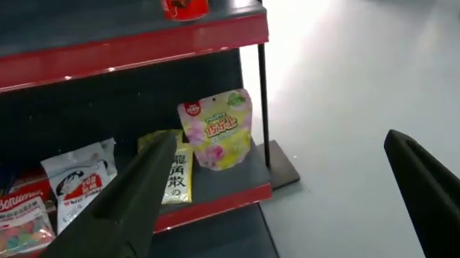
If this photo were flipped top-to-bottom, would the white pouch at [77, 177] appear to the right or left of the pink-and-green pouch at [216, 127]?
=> left
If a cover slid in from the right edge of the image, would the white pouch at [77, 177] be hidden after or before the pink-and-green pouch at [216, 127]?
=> after
